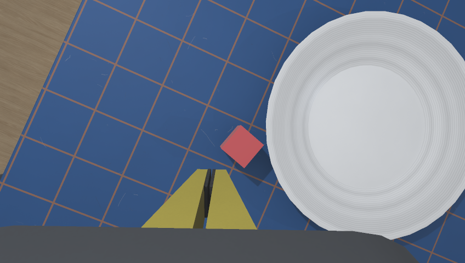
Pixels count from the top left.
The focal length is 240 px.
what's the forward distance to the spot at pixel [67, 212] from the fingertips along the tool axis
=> About 7.1 cm.
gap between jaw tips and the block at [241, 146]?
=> roughly 7.8 cm
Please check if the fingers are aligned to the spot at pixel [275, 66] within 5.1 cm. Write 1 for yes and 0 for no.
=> 0
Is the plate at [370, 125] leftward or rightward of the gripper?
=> I'm going with right.
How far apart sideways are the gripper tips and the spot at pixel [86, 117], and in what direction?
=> It comes to 12.2 cm left.
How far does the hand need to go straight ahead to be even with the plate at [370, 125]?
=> Approximately 11.3 cm.
